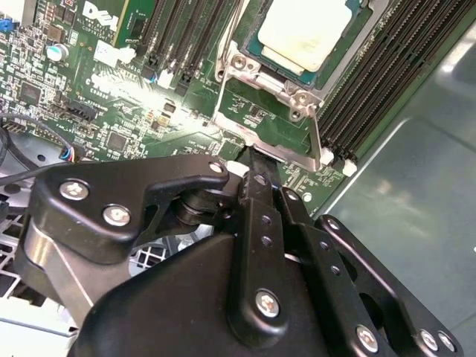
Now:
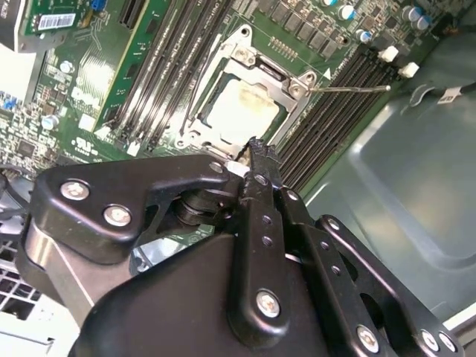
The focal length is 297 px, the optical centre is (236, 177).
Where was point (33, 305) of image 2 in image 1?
hidden
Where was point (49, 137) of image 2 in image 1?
[57, 75]
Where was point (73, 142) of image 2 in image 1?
[87, 81]
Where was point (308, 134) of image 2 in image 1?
[384, 54]
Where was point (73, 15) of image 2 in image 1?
out of view
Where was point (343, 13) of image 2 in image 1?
out of view
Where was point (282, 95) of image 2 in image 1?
out of view
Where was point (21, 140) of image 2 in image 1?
[23, 82]
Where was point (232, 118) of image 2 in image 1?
[290, 32]
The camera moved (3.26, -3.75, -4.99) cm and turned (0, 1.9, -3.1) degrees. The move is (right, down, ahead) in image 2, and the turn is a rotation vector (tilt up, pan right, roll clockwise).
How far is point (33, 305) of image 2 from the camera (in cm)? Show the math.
In image 1: hidden, so can't triangulate
Depth by eye ≈ 23.3 cm
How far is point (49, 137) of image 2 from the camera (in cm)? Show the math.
In image 1: (57, 75)
Lens distortion: small
Corrected for the turn = (57, 75) rotated by (0, -1.9, 3.1) degrees = (49, 63)
Disparity in y = 63 - 137 = -74 px
Pixels from centre = 63 - 177 = -114 px
Depth = (focal length × move down - pixels from centre × move ahead) / disparity = (297 × (-3.75) - (-114) × (-4.99)) / (-74) = (-1113.75 - 568.86) / (-74) = -1682.61 / (-74) = 22.7 cm
